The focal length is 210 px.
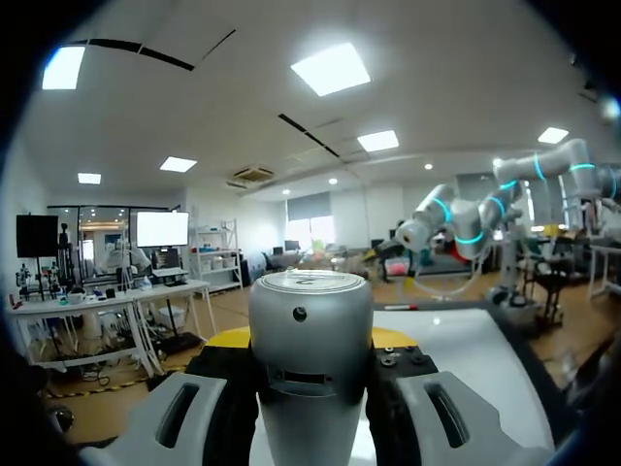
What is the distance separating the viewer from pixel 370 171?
14.092 feet

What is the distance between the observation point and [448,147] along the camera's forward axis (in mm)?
3004

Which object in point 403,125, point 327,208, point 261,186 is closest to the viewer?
point 403,125

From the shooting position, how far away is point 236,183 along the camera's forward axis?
460.7 cm

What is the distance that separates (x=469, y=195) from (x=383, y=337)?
215.68 inches

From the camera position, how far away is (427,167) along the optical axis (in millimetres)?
3915

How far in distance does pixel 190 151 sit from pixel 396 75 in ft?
10.047

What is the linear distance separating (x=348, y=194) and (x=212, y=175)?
11.369 feet

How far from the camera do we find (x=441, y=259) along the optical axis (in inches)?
77.61

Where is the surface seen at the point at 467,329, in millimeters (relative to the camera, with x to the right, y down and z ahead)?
(454, 268, 447)

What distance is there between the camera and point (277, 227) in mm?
6403

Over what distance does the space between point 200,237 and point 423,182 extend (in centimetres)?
569.7

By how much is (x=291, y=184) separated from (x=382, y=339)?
16.601ft

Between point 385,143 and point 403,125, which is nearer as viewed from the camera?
point 403,125

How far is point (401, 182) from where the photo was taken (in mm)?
4808

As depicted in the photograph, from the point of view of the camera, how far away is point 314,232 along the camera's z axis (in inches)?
227.76

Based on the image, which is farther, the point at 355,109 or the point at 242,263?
the point at 242,263

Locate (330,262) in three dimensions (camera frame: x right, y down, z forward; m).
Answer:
(0.184, 0.274, 2.496)

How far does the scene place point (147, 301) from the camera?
1.162m

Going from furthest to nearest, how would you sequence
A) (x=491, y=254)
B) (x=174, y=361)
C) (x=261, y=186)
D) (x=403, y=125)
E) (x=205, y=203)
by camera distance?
(x=261, y=186)
(x=205, y=203)
(x=491, y=254)
(x=403, y=125)
(x=174, y=361)

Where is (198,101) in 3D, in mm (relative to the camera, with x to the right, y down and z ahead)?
(-1260, -1498, 1574)

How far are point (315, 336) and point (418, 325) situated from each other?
64.5cm

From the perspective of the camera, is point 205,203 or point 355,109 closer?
point 355,109
